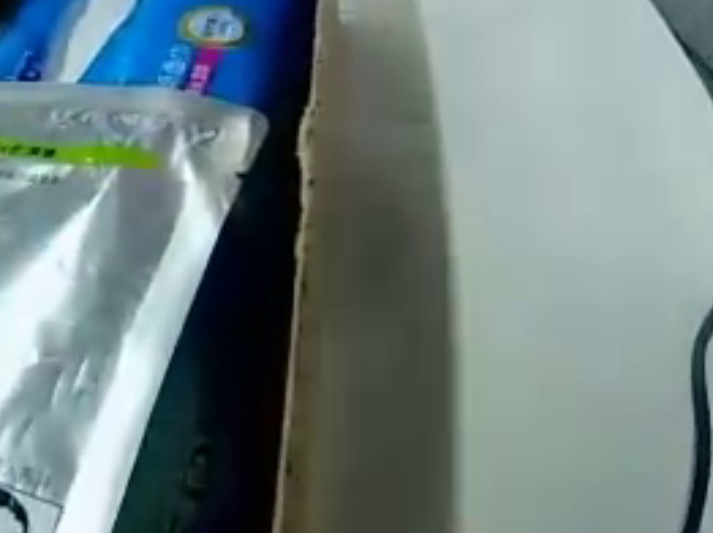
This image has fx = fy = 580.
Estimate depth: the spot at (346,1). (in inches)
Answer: The range from the camera to the spot at (346,1) is 9.2in.
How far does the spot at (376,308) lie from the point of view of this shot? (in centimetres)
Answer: The spot at (376,308) sits 15.0cm from the camera.
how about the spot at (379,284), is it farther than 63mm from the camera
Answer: yes
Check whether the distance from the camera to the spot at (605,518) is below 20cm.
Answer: yes
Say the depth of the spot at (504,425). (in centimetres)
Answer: The spot at (504,425) sits 13.4cm from the camera.
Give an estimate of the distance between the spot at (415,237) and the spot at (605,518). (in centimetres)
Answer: From the spot at (415,237) to the spot at (605,518) it is 9.0cm.
